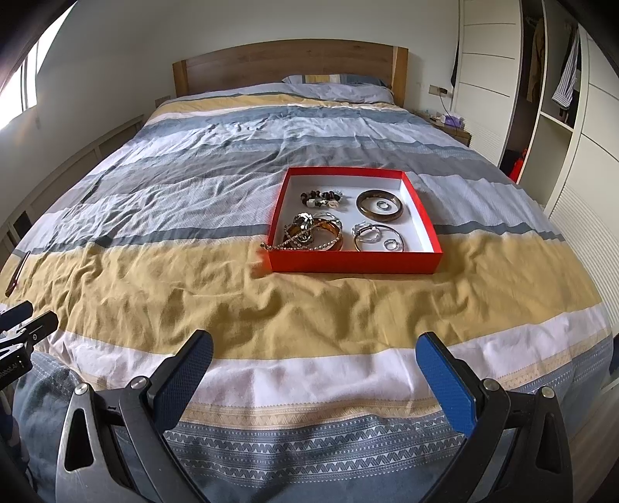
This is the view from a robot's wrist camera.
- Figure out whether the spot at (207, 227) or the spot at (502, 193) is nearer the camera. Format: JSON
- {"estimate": "spot at (207, 227)"}
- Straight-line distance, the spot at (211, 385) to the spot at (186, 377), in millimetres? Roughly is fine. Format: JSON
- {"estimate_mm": 121}
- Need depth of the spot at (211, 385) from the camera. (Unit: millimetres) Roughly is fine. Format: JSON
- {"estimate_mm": 172}
